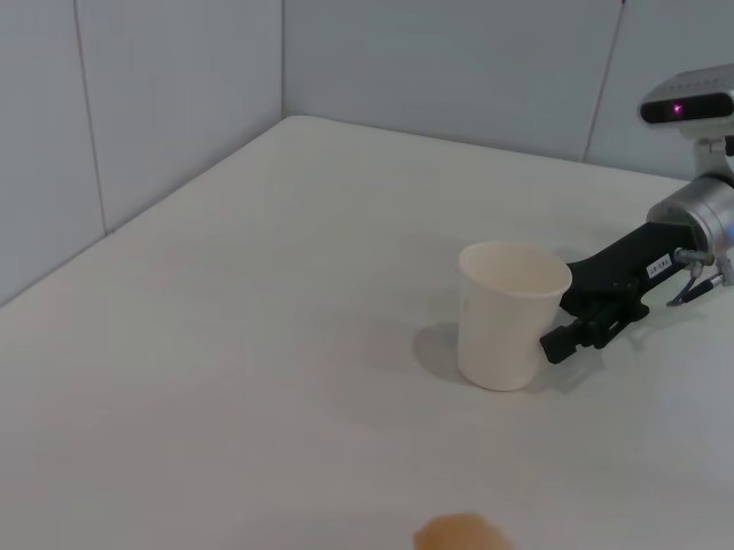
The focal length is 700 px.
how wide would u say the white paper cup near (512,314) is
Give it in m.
0.061 meters

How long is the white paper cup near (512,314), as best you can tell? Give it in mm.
102 millimeters

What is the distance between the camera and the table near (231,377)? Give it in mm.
468 millimeters

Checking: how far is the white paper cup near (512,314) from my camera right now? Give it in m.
0.437 meters

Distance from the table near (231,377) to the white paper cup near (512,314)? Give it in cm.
18.9 centimeters

